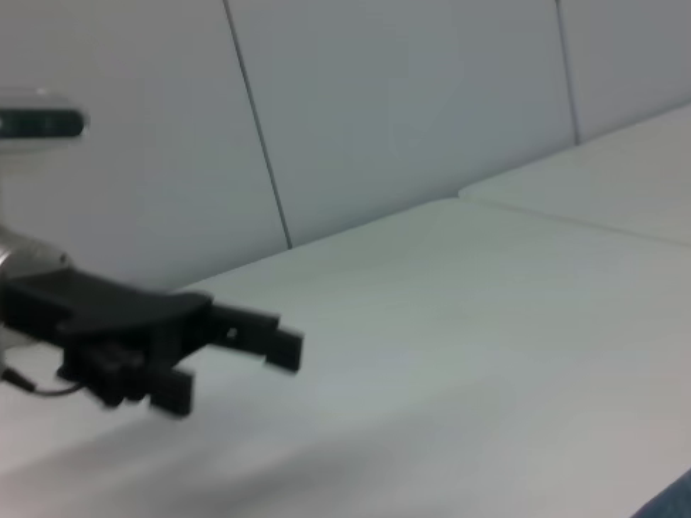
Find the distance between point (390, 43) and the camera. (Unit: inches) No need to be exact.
35
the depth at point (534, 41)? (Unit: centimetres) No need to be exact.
95
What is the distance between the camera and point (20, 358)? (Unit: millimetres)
778
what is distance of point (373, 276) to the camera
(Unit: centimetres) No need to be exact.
77
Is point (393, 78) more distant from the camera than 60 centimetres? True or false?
True.
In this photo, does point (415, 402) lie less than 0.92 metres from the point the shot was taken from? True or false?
True.
